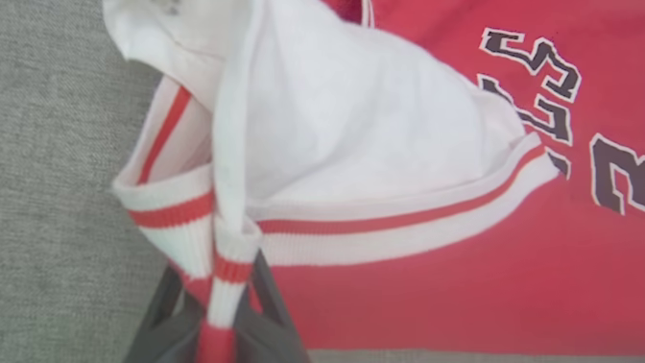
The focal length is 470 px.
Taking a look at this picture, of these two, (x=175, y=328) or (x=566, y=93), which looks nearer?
(x=175, y=328)

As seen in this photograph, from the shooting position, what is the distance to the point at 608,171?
25.7 centimetres

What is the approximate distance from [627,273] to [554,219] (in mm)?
49

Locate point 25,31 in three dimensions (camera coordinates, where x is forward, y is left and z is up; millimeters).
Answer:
(143, 96, 50)

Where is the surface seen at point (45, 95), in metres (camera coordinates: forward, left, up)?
(0.140, 0.088, 0.028)

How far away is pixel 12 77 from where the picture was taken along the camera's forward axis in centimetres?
13.7

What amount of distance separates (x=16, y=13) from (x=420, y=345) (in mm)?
188

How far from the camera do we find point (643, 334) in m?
0.227

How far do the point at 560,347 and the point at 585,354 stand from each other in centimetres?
2.4

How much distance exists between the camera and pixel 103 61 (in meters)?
0.152

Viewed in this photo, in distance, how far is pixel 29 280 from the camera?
0.416 feet

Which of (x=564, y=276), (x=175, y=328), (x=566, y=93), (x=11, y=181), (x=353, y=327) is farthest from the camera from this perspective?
(x=566, y=93)

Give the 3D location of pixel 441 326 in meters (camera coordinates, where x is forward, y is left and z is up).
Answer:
(0.186, -0.045, -0.055)

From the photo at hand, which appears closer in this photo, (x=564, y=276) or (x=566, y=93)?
(x=564, y=276)

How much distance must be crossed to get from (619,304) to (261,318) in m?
0.187

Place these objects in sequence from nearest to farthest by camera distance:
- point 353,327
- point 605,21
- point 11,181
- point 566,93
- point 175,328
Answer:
point 175,328
point 11,181
point 353,327
point 566,93
point 605,21

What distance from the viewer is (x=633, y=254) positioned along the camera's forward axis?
0.727ft

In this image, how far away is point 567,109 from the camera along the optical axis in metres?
0.256

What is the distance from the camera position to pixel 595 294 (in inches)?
7.90

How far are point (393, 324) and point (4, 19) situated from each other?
0.556ft

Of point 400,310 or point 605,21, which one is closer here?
point 400,310

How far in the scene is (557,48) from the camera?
267 mm
